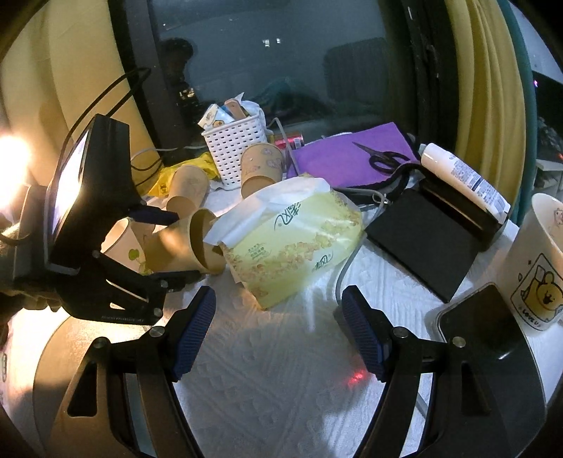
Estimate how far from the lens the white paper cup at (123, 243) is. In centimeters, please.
17.9
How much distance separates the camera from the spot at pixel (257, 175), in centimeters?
26.9
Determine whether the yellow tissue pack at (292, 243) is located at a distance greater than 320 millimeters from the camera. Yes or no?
No.
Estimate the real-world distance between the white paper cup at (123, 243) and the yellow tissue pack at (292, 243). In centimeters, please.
16.8
